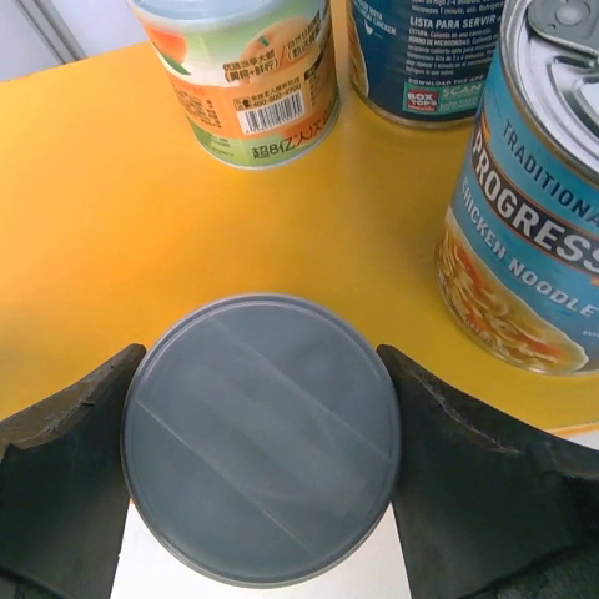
**my fingertips and the progresso soup can at (564,250): how far apart, in cm?**
8.4

**tool tip to the small pale-lidded can at (262,437), distance please
I need it in cm.**
4.3

